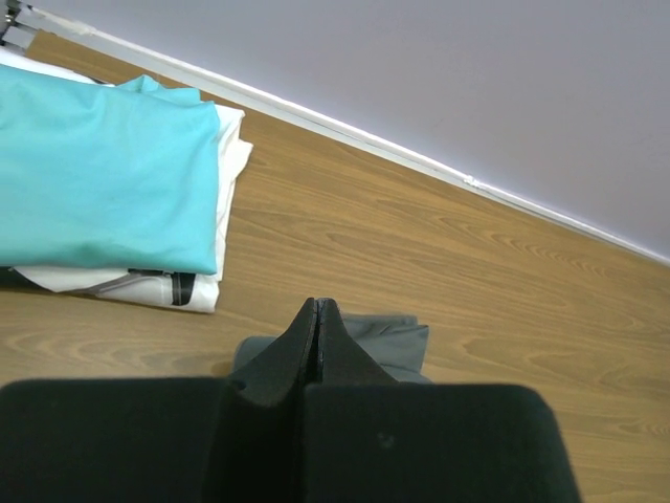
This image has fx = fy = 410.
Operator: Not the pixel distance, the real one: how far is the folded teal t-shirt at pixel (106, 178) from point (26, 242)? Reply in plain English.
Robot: The real-world distance between the folded teal t-shirt at pixel (106, 178) and point (26, 242) is approximately 7.8 centimeters.
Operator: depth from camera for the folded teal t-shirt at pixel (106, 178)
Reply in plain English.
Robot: The folded teal t-shirt at pixel (106, 178) lies at roughly 34.3 centimeters from the camera.
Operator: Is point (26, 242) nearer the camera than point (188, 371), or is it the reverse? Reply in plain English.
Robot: In the comparison between point (26, 242) and point (188, 371), the closer to the camera is point (26, 242).
